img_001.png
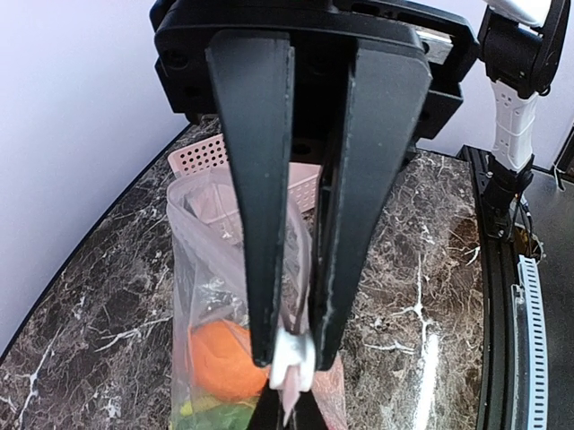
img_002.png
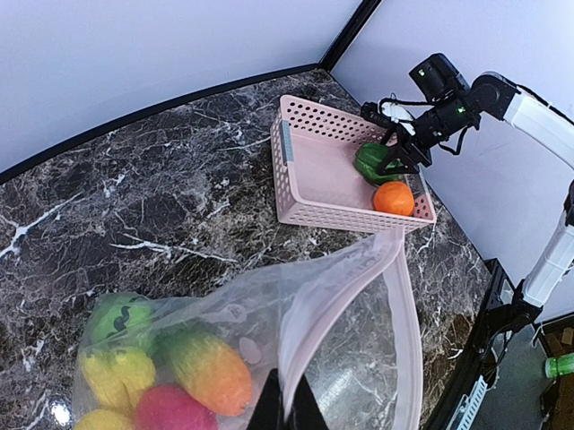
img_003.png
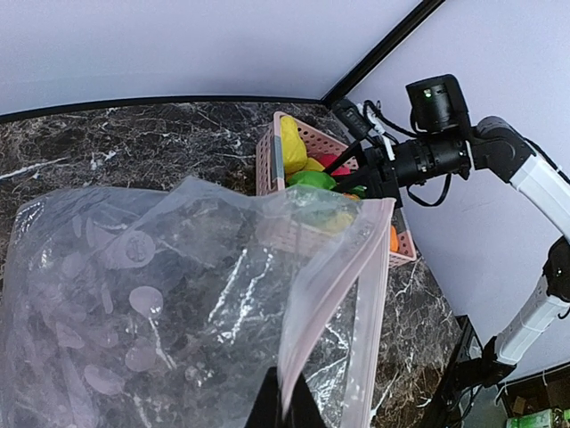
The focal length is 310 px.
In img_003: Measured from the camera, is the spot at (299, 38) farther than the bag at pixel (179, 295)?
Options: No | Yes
Yes
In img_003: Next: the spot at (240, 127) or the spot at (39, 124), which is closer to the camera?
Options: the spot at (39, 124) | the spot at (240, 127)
the spot at (39, 124)
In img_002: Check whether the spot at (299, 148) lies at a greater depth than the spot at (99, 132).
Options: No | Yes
Yes
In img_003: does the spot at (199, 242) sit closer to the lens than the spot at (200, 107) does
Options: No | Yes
Yes
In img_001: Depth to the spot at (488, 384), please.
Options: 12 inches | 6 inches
12 inches
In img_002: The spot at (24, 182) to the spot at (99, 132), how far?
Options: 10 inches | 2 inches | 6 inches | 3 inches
6 inches
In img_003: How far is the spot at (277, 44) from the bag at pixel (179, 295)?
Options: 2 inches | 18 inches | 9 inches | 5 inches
18 inches
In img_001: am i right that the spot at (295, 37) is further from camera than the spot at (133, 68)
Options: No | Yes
No
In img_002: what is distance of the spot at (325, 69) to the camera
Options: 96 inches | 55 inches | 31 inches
31 inches
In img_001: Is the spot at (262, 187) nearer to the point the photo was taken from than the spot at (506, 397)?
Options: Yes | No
Yes
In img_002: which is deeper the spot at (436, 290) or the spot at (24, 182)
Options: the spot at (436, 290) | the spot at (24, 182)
the spot at (436, 290)
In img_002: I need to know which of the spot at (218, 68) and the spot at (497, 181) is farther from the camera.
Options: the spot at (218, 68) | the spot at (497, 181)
the spot at (497, 181)
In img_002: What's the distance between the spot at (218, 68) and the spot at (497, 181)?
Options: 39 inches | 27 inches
27 inches
